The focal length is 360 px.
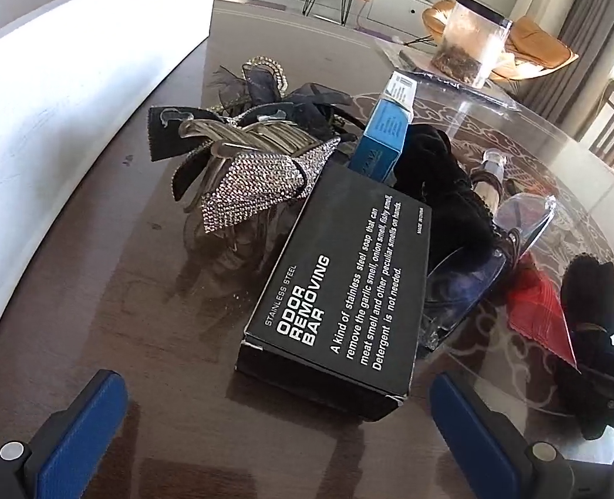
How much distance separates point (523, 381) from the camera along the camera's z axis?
168 millimetres

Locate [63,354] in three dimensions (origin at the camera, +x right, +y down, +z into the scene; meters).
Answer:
(-0.097, 0.041, 0.116)

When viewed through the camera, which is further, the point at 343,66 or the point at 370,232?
the point at 343,66

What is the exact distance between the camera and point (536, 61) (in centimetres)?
162.6

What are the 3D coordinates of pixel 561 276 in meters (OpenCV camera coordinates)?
(0.208, 0.019, 0.240)

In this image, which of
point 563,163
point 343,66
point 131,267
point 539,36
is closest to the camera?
point 131,267

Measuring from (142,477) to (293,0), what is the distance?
293.2 cm

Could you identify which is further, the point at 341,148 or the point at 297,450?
the point at 341,148

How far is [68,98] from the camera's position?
5.21 inches

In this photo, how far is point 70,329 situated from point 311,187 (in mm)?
121

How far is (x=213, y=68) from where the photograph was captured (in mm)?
288

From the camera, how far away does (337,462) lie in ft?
0.400

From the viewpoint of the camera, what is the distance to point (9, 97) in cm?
8.9

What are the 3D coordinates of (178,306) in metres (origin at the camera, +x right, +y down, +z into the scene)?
(-0.054, 0.024, 0.145)

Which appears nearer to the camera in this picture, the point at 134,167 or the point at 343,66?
the point at 134,167

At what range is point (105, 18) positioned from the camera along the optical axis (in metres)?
0.135

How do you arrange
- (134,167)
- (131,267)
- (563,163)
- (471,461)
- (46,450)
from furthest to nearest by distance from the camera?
(563,163), (134,167), (131,267), (471,461), (46,450)

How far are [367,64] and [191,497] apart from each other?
43.6 cm

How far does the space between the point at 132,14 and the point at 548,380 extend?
0.329 meters

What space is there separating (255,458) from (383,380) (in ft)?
0.181

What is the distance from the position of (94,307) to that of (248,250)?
77 millimetres

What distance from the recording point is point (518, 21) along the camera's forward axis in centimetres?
181.3

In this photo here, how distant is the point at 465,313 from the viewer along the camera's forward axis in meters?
0.155
